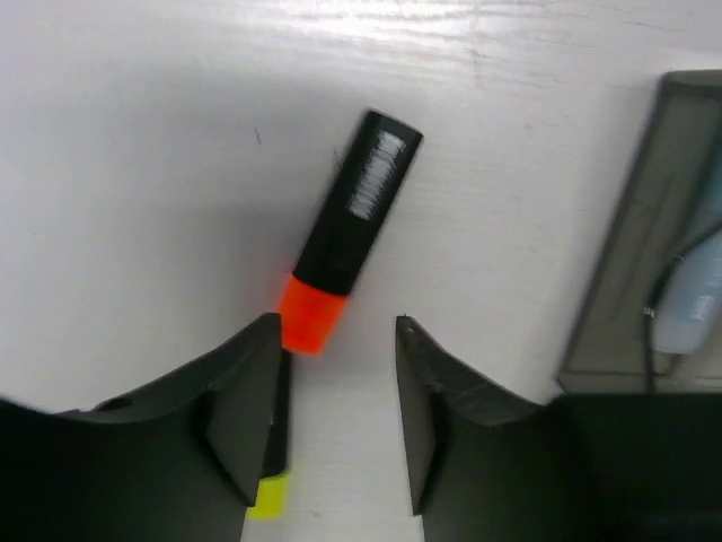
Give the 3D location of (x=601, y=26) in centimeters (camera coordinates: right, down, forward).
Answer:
(9.4, -9.4, 16.6)

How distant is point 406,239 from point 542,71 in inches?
3.32

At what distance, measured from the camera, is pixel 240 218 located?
18.4 cm

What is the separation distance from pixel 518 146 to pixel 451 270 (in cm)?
6.0

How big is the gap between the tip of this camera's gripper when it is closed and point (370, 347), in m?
0.072

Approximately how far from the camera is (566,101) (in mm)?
176

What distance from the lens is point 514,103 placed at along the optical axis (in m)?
0.175

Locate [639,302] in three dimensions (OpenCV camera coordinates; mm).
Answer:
(143, 13, 218)

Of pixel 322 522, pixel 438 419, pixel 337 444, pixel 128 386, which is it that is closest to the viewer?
pixel 438 419

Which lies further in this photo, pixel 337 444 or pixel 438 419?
pixel 337 444

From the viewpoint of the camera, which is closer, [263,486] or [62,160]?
[62,160]

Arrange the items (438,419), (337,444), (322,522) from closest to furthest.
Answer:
(438,419)
(337,444)
(322,522)

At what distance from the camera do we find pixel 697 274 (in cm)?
19.7

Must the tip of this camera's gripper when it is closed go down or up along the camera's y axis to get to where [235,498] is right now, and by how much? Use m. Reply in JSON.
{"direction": "down", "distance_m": 0.030}

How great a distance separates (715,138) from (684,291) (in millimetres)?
67

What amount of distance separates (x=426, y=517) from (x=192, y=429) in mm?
47

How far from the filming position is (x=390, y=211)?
0.189 metres

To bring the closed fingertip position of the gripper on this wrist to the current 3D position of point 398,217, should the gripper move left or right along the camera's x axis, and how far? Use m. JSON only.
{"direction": "right", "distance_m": 0.025}

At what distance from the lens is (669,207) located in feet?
0.648

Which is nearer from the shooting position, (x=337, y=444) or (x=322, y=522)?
(x=337, y=444)

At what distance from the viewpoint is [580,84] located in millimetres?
174

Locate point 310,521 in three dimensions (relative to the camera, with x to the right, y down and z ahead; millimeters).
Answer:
(-25, 150, 269)

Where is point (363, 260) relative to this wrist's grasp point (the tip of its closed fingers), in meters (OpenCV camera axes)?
(0.010, -0.023, 0.037)

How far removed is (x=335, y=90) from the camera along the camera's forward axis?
0.166 meters

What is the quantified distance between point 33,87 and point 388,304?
0.162m

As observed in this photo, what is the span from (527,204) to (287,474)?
0.192 m

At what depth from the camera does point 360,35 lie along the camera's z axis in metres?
0.159
